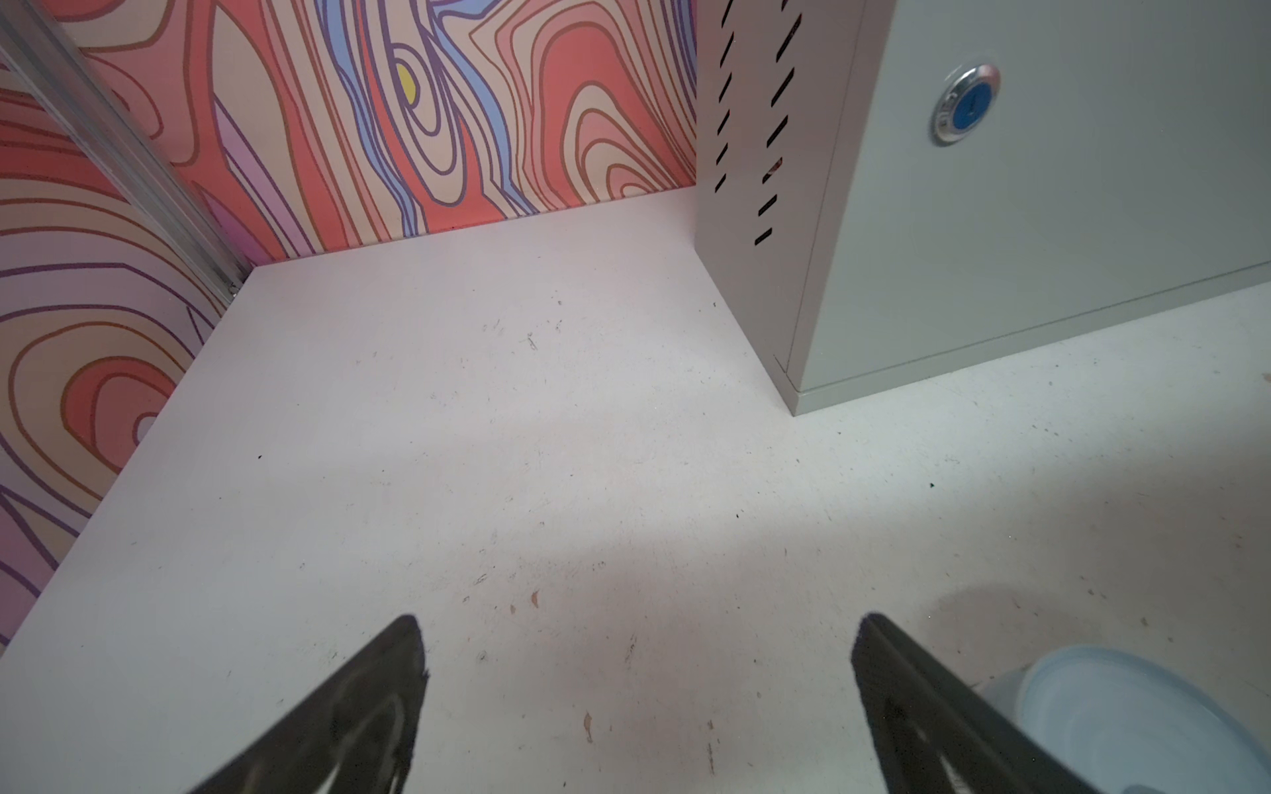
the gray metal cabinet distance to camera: 20.2 cm
